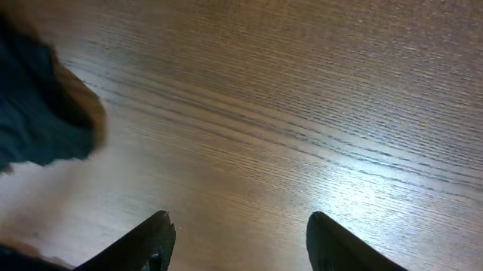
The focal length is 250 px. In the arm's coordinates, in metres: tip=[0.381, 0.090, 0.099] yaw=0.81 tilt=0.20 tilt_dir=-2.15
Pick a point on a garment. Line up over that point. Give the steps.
Garment: pixel (46, 124)
Going straight down, the gripper lands at: (267, 118)
Error right in the image: about -0.211 m
Error up in the image: about -0.023 m
Image right, in the arm's axes = (cos(yaw), sin(yaw)) = (cos(0.81), sin(0.81)) = (0.689, 0.724)
Image up, in the arm's axes = (-sin(yaw), cos(yaw)) = (-0.724, 0.689)
Move = error right * image right + error up * image up = -0.211 * (0.689, 0.724) + (-0.023) * (-0.724, 0.689) = (-0.129, -0.169) m
Target = tip + move = (0.381, 0.090) + (-0.129, -0.169) = (0.252, -0.079) m
Distance to move = sqrt((-0.129)^2 + (-0.169)^2) = 0.213 m
Lined up before the move (within 0.02 m)? 0.213 >= 0.02, so no
